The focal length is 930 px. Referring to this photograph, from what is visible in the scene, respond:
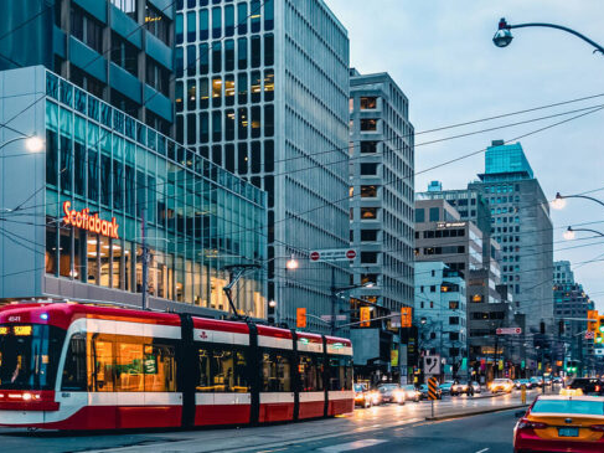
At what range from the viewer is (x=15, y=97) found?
4341 centimetres

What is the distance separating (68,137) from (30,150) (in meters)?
3.03

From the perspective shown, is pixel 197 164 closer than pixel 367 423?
No

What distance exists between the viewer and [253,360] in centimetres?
3043

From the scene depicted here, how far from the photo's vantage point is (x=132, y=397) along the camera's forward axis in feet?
80.2

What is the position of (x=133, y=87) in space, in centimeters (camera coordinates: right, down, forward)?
(-1085, -894, 5998)

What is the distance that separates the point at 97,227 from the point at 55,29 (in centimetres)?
1187

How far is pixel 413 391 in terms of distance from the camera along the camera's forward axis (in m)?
75.1

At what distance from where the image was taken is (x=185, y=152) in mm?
59839

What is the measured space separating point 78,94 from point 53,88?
9.31ft

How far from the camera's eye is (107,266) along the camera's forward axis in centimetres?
4924

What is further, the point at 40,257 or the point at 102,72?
the point at 102,72

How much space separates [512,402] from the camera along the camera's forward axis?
6255 cm

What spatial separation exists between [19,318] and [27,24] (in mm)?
27548

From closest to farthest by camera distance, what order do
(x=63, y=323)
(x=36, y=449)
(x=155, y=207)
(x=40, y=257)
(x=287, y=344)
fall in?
(x=36, y=449), (x=63, y=323), (x=287, y=344), (x=40, y=257), (x=155, y=207)

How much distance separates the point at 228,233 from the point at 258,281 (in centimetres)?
705

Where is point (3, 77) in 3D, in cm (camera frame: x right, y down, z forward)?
(-1399, -697, 4356)

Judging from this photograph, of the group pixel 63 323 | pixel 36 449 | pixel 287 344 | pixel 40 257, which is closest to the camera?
pixel 36 449

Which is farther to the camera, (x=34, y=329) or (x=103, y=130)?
(x=103, y=130)

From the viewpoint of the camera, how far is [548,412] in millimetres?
16406

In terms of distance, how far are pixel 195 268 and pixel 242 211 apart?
9561mm

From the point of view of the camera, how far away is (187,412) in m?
26.7

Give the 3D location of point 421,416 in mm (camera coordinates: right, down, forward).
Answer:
(5177, 8256, 40733)
